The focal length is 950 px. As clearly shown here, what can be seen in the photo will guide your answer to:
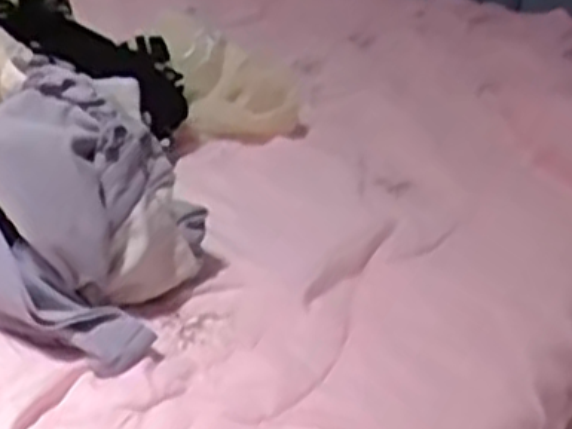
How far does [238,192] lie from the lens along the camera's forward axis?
0.77m

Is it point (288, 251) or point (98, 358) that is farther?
point (288, 251)

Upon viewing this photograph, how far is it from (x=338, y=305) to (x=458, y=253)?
0.13 m

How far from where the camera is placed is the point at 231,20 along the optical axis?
4.443ft

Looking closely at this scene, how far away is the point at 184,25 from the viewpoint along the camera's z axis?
0.90m

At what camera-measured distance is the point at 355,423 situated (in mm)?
524

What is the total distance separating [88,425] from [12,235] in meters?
0.13

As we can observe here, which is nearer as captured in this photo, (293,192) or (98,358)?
(98,358)

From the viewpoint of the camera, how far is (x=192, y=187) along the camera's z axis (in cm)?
78.0

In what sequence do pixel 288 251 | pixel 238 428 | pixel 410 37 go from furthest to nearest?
1. pixel 410 37
2. pixel 288 251
3. pixel 238 428

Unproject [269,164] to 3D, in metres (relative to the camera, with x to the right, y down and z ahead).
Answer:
(-0.014, -0.044, 0.825)

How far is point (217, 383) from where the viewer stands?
0.55 meters

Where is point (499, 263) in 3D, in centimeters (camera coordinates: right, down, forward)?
(16.4, 3.8, 72.2)

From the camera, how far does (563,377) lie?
0.60m

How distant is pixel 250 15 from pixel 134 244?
82.3 centimetres

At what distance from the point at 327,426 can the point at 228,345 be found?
0.308 feet

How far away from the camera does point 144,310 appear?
0.60m

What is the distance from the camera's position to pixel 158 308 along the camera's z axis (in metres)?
0.61

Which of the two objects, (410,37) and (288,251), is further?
(410,37)

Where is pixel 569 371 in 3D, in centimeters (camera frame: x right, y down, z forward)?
(18.3, 10.2, 60.6)

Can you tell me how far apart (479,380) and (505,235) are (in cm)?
26.1

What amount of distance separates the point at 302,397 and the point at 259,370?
0.104 ft

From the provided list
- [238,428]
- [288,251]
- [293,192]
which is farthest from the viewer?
[293,192]
